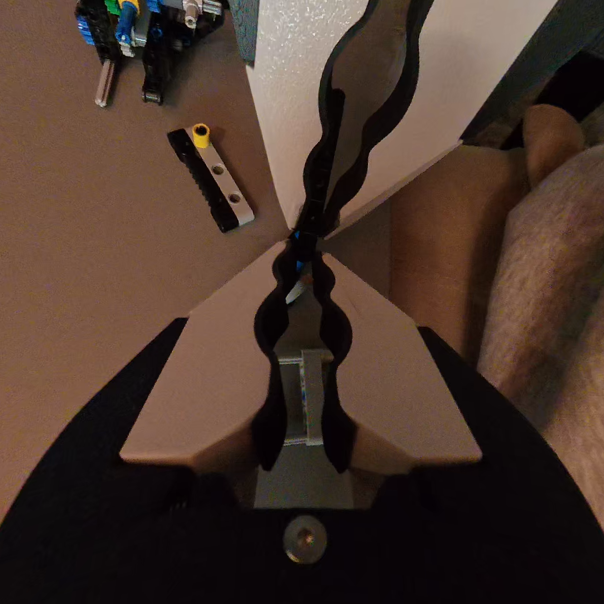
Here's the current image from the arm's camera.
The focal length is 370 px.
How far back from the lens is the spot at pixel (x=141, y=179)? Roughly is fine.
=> Maybe 0.17 metres.
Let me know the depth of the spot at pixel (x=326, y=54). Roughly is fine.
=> It's roughly 0.09 metres from the lens.
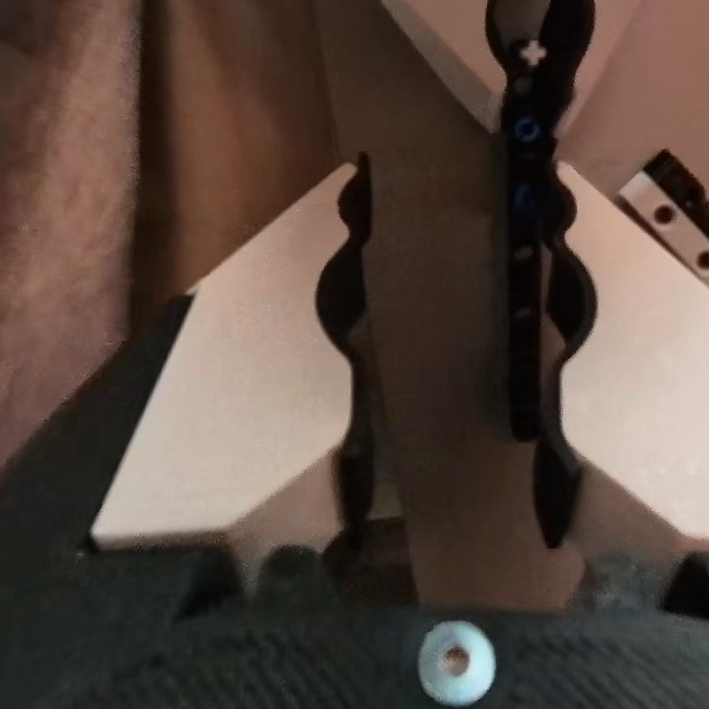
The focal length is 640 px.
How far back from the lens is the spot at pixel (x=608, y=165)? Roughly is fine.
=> Maybe 0.15 metres.
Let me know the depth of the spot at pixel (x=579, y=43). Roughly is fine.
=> It's roughly 0.11 metres from the lens.
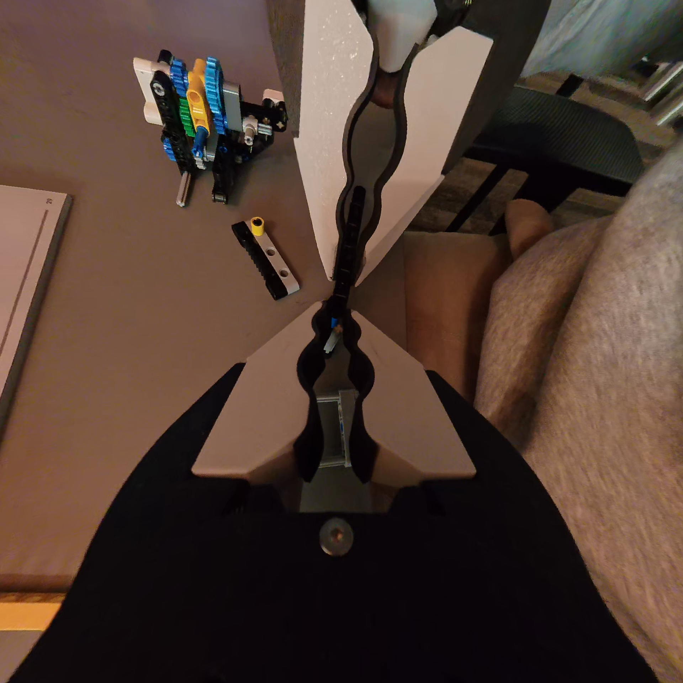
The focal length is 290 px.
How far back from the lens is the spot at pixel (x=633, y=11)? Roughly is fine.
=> Maybe 0.17 metres.
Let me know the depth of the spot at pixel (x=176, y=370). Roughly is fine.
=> It's roughly 0.15 metres from the lens.
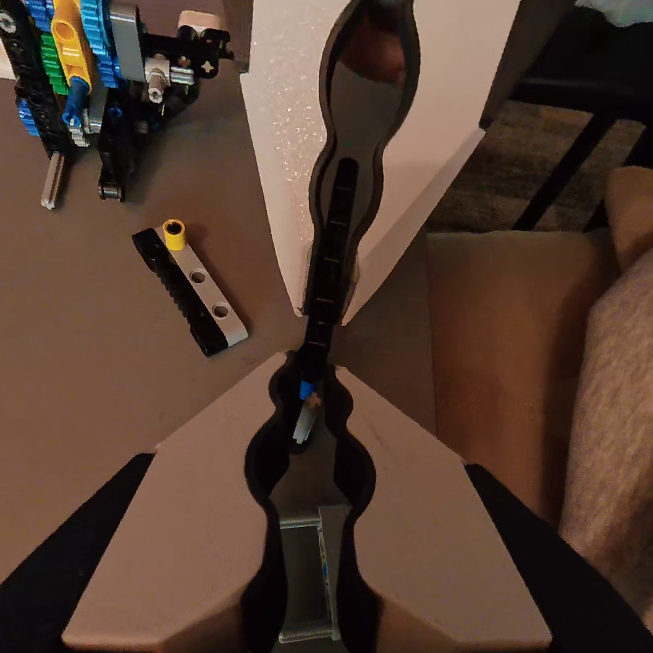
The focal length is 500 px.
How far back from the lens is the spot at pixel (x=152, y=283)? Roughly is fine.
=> Maybe 0.19 metres.
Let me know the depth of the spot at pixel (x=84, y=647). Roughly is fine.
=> It's roughly 0.06 metres from the lens.
